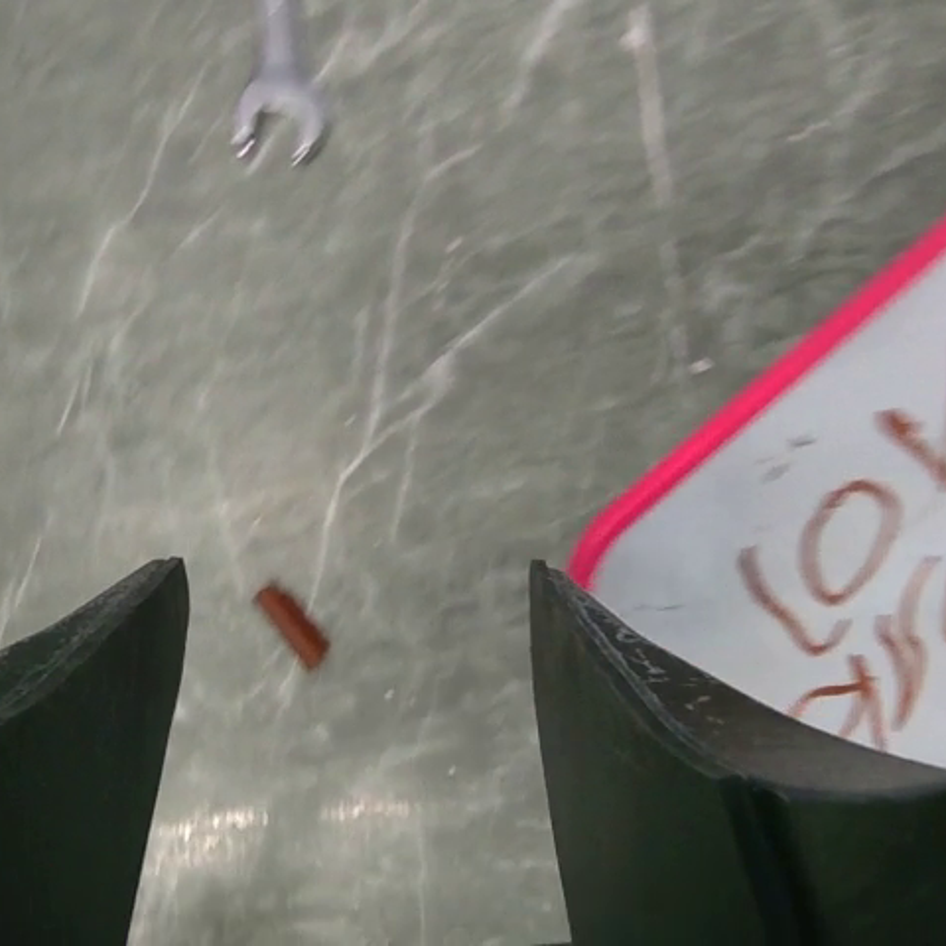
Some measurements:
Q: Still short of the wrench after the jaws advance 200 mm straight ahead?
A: yep
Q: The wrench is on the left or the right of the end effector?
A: left
